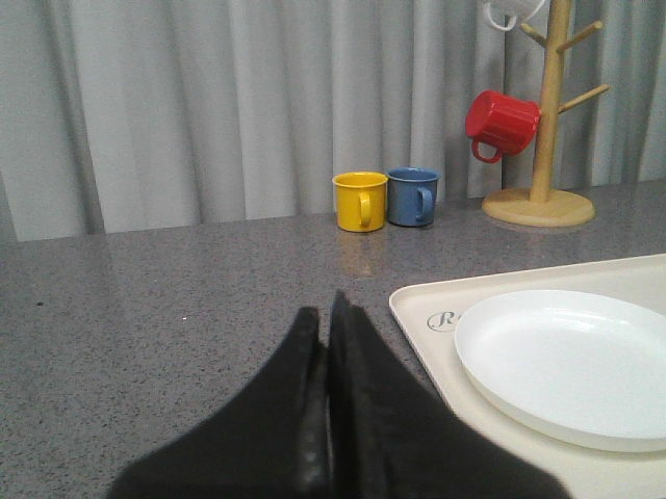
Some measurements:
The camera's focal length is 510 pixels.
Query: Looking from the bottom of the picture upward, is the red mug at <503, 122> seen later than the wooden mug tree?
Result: yes
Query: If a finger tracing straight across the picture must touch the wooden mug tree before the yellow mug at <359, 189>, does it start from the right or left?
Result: right
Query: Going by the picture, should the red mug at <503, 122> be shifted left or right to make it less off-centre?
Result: left
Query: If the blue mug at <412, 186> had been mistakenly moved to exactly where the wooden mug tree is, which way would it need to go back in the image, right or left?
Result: left
